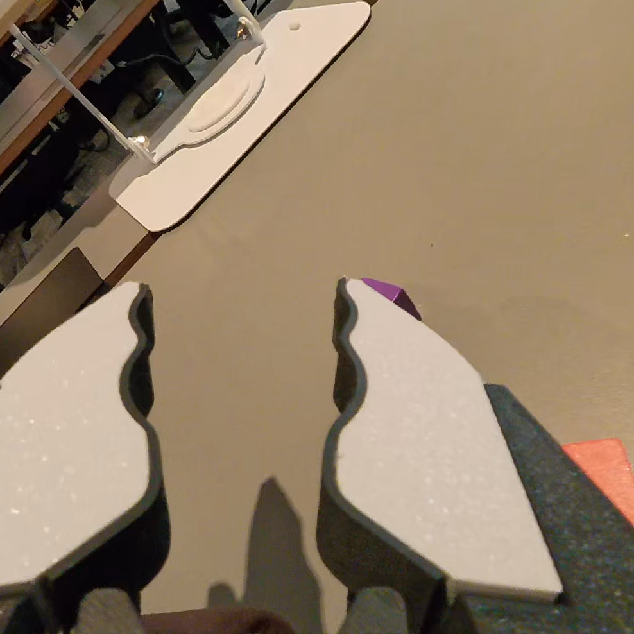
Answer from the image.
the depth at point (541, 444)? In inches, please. 3.4 in.
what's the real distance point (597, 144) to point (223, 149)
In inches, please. 9.6 in.
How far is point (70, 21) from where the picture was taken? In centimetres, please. 324.3 cm.
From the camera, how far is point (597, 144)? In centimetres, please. 21.4 cm.
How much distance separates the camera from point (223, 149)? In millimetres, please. 374 mm.
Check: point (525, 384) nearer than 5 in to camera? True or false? False.
